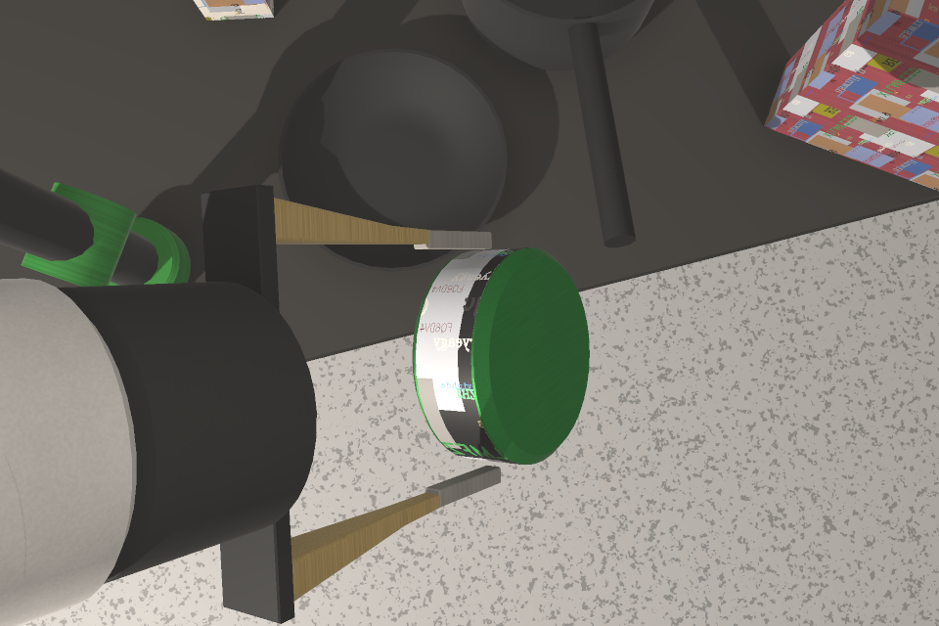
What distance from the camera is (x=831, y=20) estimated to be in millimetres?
615

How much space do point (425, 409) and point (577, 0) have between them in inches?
19.85

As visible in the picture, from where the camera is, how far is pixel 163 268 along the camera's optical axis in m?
0.656

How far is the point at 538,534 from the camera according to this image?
1395 mm

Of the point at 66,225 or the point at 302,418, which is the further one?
the point at 66,225

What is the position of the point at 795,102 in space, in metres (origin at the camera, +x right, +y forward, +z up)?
(0.246, 0.644, 0.159)

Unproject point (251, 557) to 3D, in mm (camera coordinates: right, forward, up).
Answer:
(-60, 234, -67)

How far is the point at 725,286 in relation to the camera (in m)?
1.439

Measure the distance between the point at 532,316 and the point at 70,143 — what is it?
53.4 centimetres

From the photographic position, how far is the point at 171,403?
178 mm

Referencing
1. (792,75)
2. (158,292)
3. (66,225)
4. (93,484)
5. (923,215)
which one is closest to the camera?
(93,484)

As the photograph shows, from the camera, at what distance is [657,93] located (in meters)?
0.708

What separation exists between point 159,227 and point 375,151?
17.9 cm

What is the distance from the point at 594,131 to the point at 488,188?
0.112m

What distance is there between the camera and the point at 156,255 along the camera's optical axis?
654mm

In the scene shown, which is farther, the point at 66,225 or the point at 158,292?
the point at 66,225

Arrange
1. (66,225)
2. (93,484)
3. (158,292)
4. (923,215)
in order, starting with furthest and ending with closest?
(923,215) > (66,225) > (158,292) > (93,484)

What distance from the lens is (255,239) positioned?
0.225 m

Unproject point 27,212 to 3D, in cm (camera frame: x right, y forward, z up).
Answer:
(-25.0, 48.3, 5.7)

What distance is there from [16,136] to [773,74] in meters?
0.628

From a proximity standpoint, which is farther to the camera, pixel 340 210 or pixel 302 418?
pixel 340 210

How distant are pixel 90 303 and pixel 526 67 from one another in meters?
0.579

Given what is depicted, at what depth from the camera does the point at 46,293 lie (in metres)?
0.174
